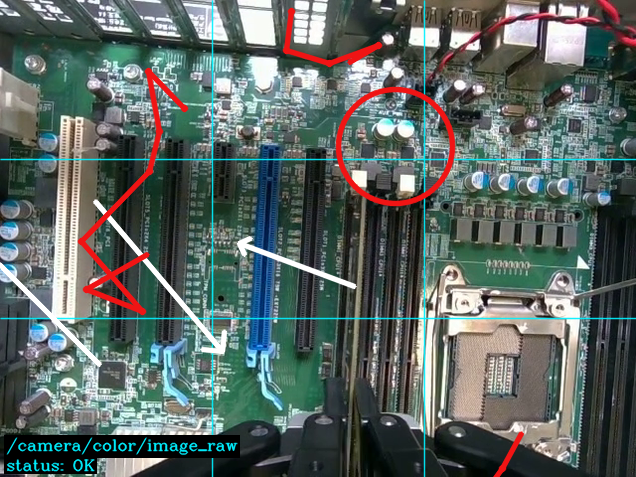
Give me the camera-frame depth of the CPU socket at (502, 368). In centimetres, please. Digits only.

18.9

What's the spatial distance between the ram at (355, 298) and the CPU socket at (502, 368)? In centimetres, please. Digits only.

8.1

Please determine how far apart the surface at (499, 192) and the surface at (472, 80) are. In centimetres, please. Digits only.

5.5

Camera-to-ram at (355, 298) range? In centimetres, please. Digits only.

18.0

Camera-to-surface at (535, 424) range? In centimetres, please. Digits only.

18.7

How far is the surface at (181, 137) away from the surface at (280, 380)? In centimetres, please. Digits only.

12.1

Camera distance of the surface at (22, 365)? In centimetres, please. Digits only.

16.8

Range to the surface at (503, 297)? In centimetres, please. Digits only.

18.7

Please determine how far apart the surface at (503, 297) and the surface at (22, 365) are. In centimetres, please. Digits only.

22.0

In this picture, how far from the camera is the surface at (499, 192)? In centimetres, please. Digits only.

18.4

